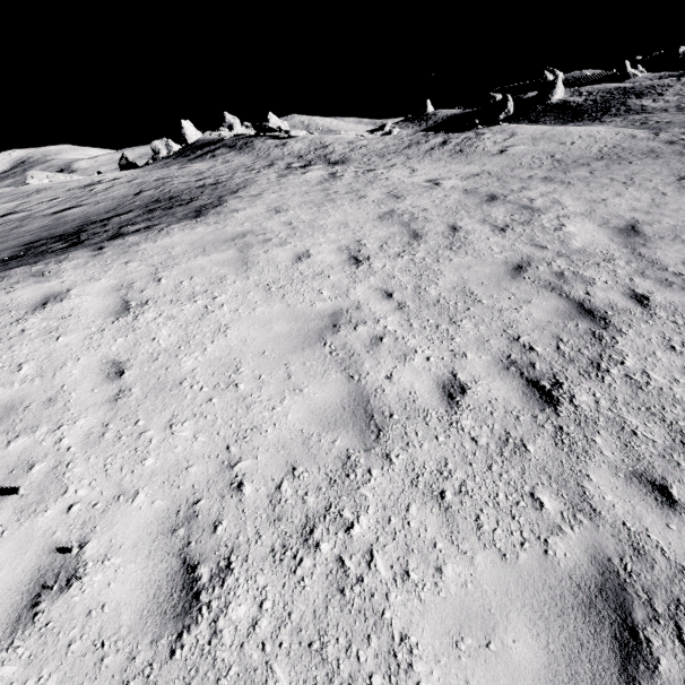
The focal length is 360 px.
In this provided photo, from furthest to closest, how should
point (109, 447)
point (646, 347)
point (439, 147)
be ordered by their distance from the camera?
1. point (439, 147)
2. point (646, 347)
3. point (109, 447)

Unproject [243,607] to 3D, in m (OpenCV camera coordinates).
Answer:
(-0.72, 1.94, 2.65)

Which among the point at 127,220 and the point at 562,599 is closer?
the point at 562,599

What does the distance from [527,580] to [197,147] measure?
4301cm

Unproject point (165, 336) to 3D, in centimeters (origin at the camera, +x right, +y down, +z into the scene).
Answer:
(-249, -9, 508)

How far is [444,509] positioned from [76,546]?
10.2ft

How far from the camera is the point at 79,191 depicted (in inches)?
730

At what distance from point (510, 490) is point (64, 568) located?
3807mm

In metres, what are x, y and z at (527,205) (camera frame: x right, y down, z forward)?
(5.36, -3.99, 10.52)

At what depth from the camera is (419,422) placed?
13.0ft

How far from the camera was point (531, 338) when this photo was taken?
518 centimetres

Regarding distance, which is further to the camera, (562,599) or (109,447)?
(109,447)

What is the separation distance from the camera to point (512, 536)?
304 cm

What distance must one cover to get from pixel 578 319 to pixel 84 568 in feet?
21.6

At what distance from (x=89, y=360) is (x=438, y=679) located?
487 cm

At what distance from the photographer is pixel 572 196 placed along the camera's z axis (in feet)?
36.8

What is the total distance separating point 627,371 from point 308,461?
13.6 feet

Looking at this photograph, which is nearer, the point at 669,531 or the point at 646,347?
the point at 669,531

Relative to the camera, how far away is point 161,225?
932cm

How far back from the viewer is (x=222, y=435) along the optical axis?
12.5 feet

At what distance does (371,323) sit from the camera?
5.44m

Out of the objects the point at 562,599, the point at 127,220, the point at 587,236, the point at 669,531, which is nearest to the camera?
the point at 562,599

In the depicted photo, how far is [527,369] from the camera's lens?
4680mm
